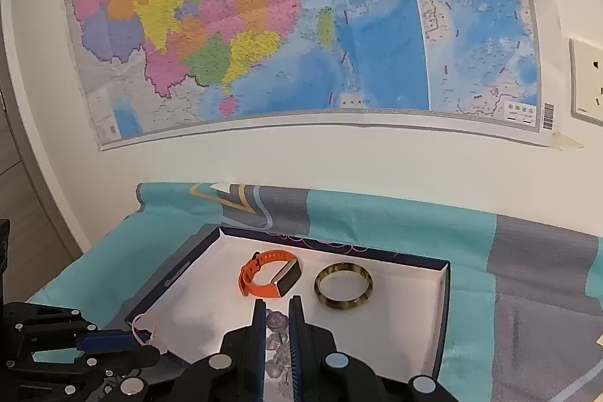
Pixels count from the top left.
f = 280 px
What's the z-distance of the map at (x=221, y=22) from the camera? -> Estimated at 0.30 m.
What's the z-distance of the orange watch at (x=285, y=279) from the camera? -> Estimated at 0.29 m.
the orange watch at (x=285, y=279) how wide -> Around 0.07 m, I'd say.
